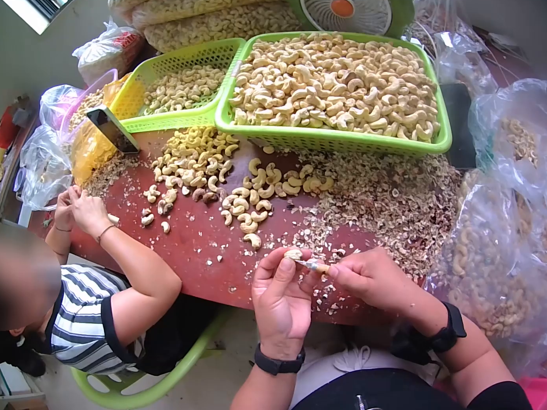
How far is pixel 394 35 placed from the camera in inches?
13.61

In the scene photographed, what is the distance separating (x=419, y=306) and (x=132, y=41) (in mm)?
1021

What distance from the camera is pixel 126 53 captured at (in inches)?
23.81

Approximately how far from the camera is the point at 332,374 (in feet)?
1.015

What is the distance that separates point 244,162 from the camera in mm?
426

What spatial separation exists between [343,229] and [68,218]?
0.529 meters

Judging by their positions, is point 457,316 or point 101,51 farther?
point 101,51

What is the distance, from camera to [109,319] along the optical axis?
0.849ft

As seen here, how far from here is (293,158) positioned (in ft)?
1.314

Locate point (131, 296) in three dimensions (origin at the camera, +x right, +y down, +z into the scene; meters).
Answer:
(-0.208, 0.133, 0.294)

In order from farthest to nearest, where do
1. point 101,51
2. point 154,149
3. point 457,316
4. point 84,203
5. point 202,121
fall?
point 101,51 > point 154,149 > point 202,121 > point 84,203 > point 457,316

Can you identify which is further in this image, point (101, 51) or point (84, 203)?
point (101, 51)

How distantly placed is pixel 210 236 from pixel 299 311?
193mm

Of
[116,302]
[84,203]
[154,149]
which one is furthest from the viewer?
[154,149]

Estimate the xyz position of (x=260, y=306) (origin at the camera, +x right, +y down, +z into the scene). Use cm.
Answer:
(-1.3, 11.4, 25.6)

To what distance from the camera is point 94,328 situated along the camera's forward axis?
0.241m

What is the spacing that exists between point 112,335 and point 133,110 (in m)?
0.540

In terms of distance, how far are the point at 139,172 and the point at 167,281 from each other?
0.273 metres

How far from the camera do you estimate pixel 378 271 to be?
0.233 meters

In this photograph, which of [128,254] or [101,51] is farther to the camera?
[101,51]

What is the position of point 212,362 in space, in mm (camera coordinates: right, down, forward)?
(-238, 629, 796)

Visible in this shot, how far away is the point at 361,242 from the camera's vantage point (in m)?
0.332

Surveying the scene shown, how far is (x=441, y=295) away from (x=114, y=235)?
0.492m
